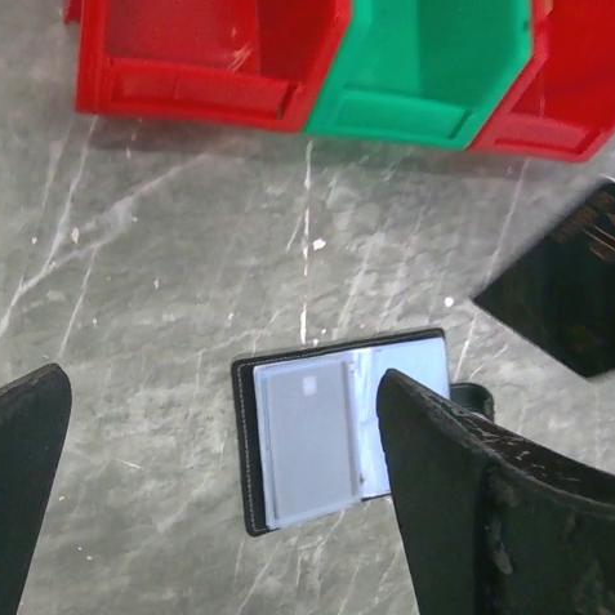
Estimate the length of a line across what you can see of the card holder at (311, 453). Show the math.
True span ≈ 10.2 cm
Opposite edges: (349, 340), (373, 497)
Span in pixels = √((373 − 349)² + (497 − 340)²) = 159 px
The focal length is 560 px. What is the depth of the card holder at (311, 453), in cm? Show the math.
Distance = focal length × true span / span in pixels = 560 × 10.2 / 159 = 35.9 cm
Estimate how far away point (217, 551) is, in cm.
31.8
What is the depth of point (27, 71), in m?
0.274
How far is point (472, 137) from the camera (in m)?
0.350
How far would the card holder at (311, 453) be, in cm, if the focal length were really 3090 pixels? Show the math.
Distance = focal length × true span / span in pixels = 3090 × 10.2 / 159 = 198.2 cm
